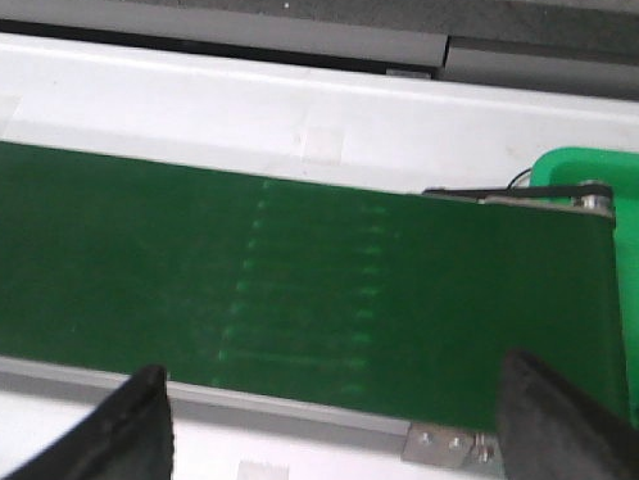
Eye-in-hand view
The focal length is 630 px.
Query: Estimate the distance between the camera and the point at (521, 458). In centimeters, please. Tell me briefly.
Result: About 10.2 centimetres.
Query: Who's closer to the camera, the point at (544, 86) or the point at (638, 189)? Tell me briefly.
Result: The point at (638, 189), it seems.
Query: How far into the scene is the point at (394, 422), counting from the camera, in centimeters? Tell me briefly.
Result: 32.5 centimetres, roughly.
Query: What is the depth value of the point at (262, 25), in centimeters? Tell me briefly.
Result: Around 52.6 centimetres.
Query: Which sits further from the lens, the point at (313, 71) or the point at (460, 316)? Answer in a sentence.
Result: The point at (313, 71) is further.
